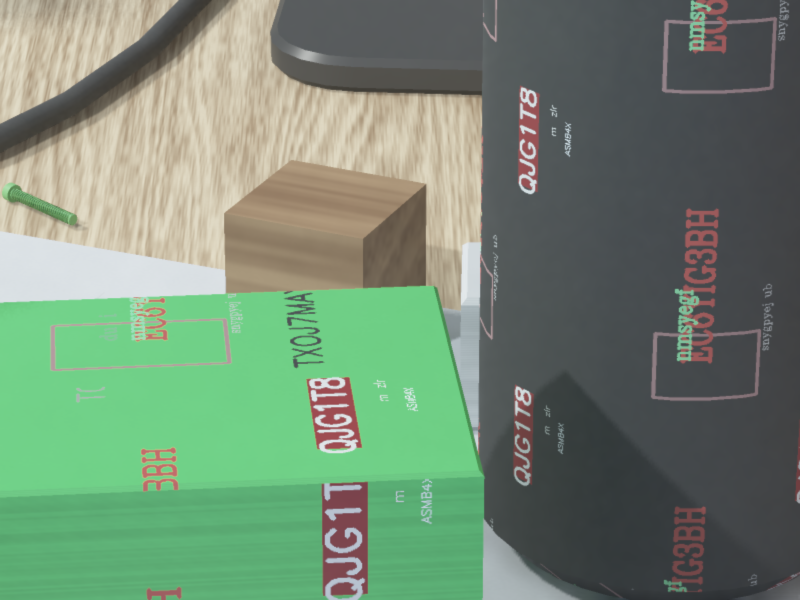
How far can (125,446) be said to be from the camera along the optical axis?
21.84 inches

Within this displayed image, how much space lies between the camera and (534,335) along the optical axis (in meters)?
0.648

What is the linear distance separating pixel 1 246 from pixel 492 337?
19.8 centimetres

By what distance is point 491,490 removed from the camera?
67.7 centimetres

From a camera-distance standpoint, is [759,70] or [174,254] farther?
[174,254]

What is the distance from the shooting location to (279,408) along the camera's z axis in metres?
0.568

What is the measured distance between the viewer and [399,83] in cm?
91.5

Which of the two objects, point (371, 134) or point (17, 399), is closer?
point (17, 399)

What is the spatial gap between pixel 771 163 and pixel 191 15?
36.6 cm

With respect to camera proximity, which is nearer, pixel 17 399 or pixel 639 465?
pixel 17 399

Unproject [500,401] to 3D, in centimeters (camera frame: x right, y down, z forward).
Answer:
(2.0, 2.0, 66.4)

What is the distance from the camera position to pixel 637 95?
0.615 m

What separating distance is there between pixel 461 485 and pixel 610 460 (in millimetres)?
105

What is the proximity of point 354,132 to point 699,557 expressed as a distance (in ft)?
0.871

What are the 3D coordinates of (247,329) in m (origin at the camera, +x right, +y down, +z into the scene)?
(-0.027, 0.005, 0.596)

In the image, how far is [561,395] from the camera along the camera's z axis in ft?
2.127

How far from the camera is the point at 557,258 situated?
63.7cm
